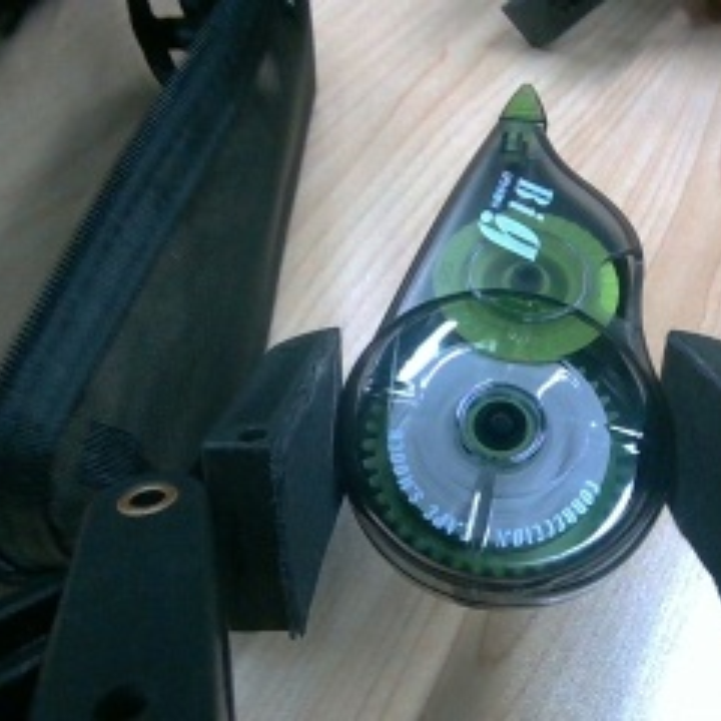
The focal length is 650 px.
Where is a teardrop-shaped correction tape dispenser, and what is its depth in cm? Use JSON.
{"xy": [506, 434], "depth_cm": 9.3}
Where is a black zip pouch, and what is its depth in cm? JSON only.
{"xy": [40, 337], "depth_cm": 10.7}
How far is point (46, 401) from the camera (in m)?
0.104
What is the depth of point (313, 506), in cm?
8.4
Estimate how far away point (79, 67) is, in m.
0.208
